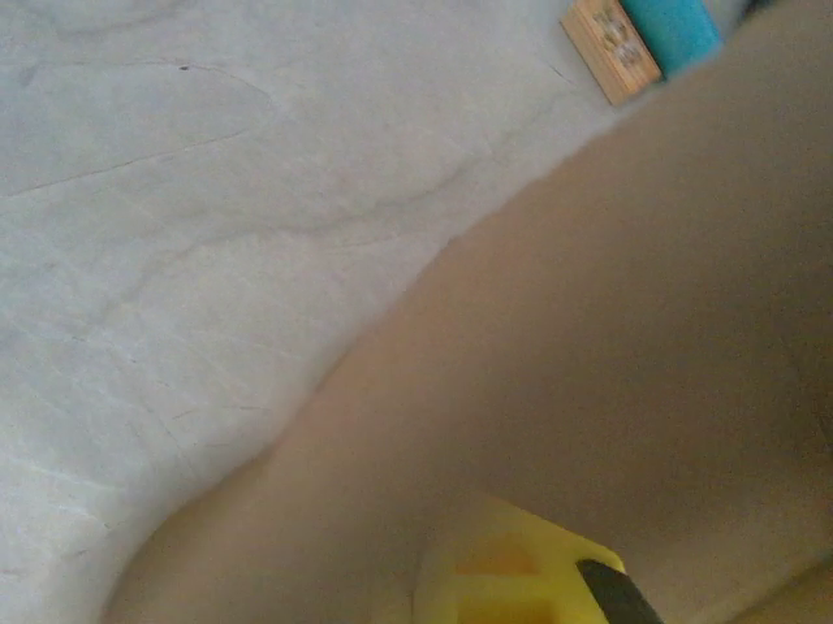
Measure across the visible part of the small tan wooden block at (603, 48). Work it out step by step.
Physical size ≈ 3.2 cm
Edge pixels: (585, 60), (634, 30)
Size in pixels = √((634 − 585)² + (60 − 30)²) = 57 px
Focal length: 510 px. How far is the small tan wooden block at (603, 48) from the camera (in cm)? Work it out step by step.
Distance from the camera = focal length × physical size / size in pixels = 510 × 3.2 / 57 = 28.6 cm
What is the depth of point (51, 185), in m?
0.22
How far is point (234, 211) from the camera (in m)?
0.24
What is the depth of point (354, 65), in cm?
25.7
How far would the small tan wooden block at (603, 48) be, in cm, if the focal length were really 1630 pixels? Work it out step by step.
Distance from the camera = focal length × physical size / size in pixels = 1630 × 3.2 / 57 = 91.5 cm
